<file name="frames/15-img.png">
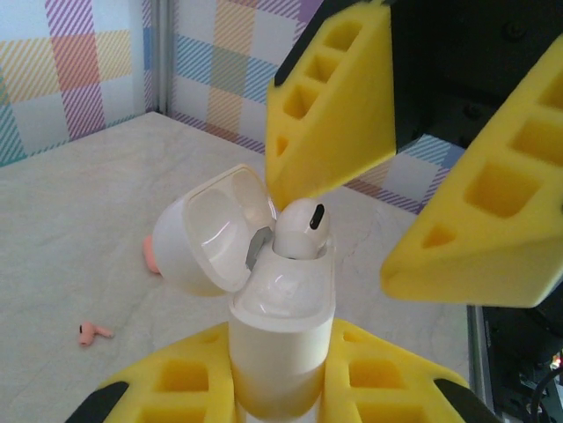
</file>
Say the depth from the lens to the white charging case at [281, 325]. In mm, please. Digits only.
60

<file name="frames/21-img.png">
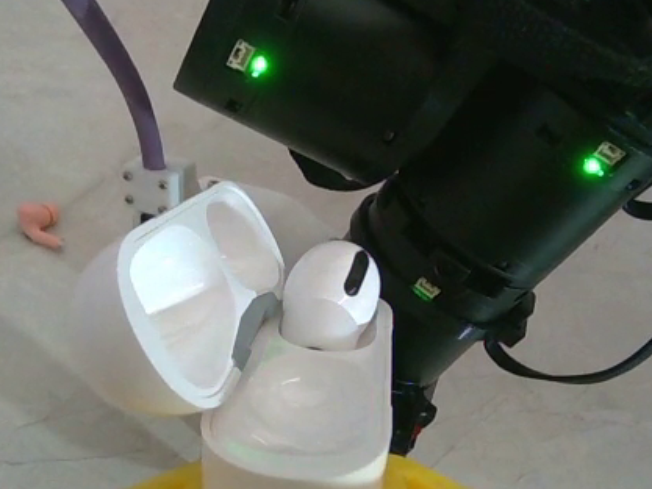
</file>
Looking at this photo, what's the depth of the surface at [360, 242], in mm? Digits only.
197

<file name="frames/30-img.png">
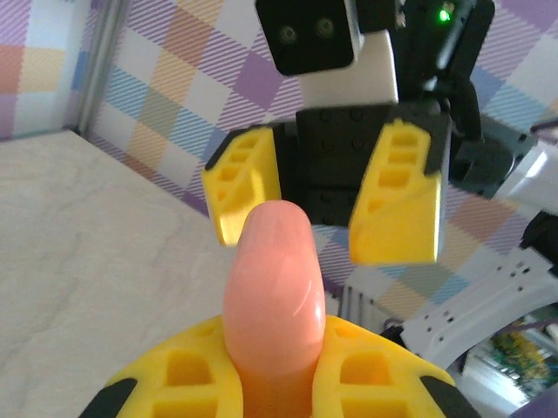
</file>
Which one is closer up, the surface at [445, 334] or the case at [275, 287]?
case at [275, 287]

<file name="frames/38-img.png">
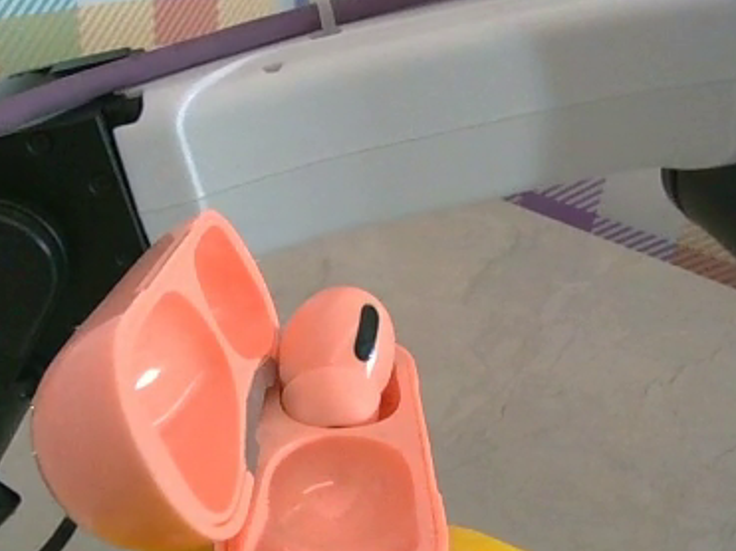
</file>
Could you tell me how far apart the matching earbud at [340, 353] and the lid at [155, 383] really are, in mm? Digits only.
26

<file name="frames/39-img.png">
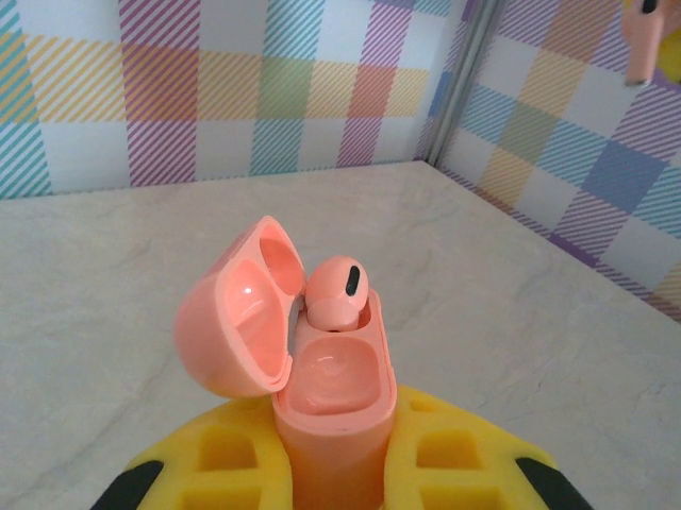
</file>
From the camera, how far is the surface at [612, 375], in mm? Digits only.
441

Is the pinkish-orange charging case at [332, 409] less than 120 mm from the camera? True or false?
true

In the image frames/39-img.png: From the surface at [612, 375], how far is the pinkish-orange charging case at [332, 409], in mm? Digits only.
485

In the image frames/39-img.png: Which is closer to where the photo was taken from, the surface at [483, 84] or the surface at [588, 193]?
surface at [588, 193]

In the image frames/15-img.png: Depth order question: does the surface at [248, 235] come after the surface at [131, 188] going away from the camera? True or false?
false

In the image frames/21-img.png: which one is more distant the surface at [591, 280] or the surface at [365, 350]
surface at [591, 280]

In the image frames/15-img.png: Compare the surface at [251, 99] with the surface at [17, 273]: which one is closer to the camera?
surface at [17, 273]

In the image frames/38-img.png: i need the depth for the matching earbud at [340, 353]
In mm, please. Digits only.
92

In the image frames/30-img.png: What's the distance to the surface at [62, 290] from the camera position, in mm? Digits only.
443

